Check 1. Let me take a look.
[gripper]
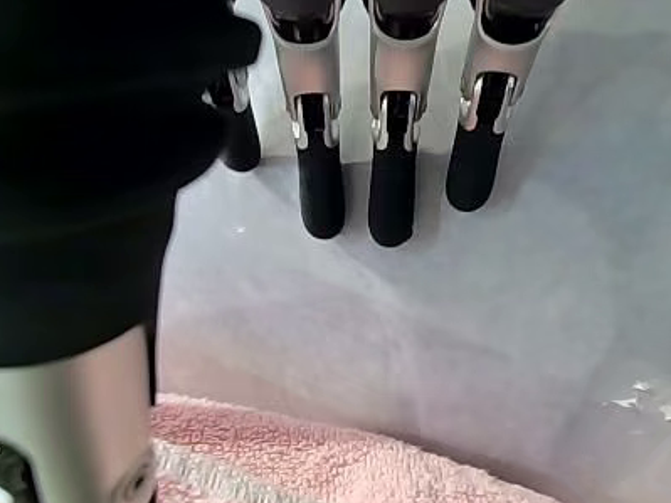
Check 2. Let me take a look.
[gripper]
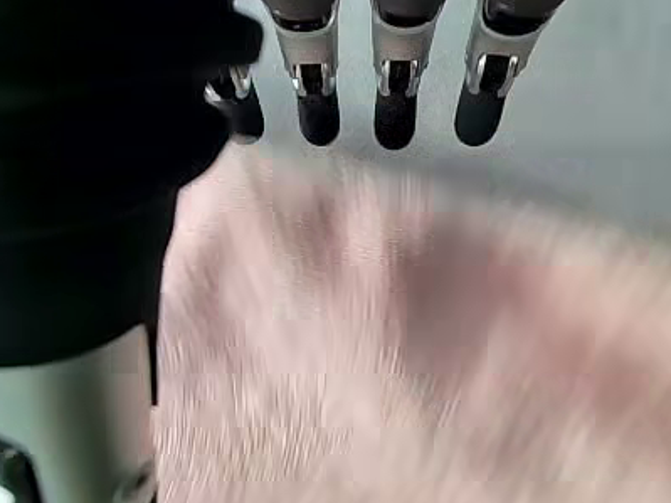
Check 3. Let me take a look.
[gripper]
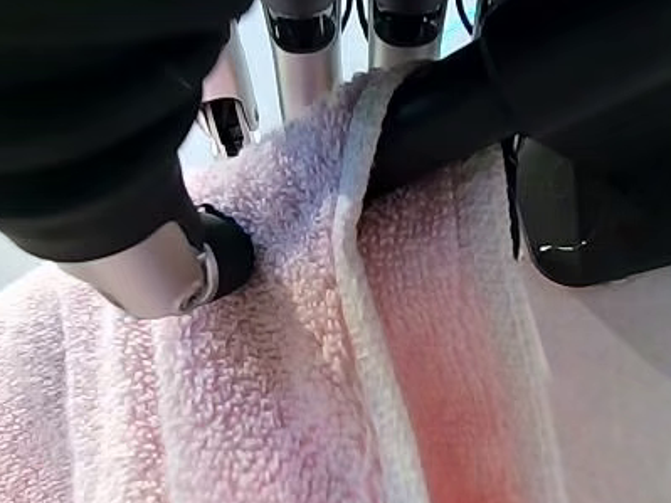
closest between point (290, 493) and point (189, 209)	point (189, 209)
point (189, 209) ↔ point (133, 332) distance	4.6 centimeters
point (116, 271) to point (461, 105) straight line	6.5 centimeters
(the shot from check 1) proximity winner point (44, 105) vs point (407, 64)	point (44, 105)
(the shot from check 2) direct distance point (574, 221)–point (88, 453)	24.1 centimeters
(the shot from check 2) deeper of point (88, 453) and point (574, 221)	point (574, 221)
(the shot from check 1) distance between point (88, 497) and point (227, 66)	6.7 centimeters
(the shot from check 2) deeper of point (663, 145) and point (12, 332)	point (663, 145)
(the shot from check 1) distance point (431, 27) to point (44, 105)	10.7 centimeters
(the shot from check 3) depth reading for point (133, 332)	12.2 centimeters
